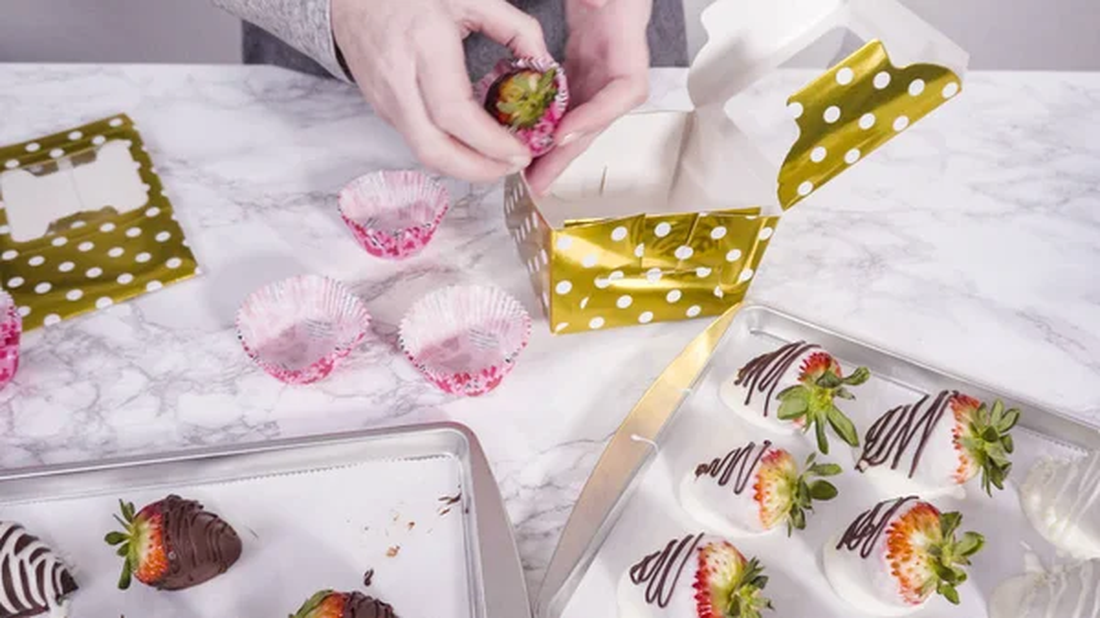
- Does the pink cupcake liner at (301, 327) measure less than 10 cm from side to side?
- Yep.
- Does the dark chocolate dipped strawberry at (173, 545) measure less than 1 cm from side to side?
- Nope.
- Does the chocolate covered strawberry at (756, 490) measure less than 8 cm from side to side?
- Yep.
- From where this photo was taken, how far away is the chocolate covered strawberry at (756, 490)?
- 50.9 cm.
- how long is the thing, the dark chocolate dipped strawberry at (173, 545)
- 5.1 cm.
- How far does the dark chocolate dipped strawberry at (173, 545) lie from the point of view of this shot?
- 47.3 cm.
